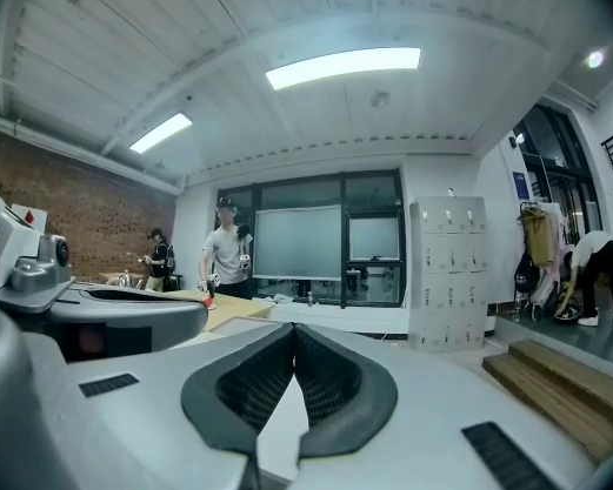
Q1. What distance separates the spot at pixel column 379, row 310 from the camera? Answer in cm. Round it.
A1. approximately 247 cm

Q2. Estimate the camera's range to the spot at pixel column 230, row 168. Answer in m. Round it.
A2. approximately 3.02 m

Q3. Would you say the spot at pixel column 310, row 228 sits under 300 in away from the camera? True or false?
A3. true

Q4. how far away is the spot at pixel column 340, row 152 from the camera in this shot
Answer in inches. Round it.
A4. approximately 98 in

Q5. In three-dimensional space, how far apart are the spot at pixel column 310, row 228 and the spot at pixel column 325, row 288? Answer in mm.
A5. approximately 1024 mm

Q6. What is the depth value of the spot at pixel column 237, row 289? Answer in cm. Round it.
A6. approximately 175 cm

